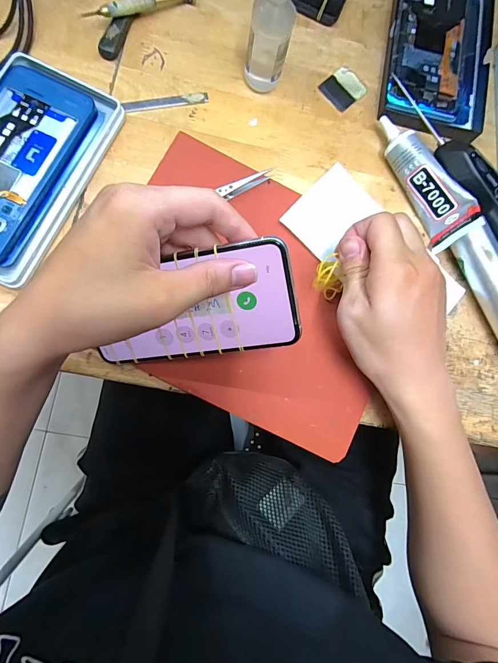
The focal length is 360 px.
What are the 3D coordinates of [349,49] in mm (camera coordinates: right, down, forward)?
(101, -284, 361)

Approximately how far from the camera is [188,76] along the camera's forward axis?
33.3 centimetres

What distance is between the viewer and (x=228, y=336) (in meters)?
0.252

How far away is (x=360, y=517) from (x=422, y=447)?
0.521 feet

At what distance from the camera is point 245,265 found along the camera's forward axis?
0.708 ft

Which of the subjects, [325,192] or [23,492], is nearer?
[325,192]

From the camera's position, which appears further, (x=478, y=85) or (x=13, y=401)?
(x=478, y=85)

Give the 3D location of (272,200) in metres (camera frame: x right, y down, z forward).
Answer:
(0.021, -0.116, 0.319)

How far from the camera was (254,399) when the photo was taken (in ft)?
0.962

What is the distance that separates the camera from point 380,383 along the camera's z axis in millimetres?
261

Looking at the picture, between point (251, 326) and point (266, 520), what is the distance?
195 mm

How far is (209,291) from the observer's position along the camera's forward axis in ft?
0.687

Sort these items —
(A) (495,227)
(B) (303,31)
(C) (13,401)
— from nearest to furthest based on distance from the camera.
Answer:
1. (C) (13,401)
2. (A) (495,227)
3. (B) (303,31)

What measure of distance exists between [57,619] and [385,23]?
0.609 metres

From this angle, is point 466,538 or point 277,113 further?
point 277,113

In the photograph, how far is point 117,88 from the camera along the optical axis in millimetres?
322

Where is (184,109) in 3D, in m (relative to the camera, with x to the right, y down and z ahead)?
(-0.059, -0.202, 0.328)

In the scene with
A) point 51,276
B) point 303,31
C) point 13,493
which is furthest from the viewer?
point 13,493

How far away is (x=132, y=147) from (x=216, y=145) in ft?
0.245

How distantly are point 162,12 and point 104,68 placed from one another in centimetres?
8.0

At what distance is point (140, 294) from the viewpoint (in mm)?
181

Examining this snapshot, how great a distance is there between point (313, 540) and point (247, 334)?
0.216 meters

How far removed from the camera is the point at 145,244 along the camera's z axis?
18.2 centimetres
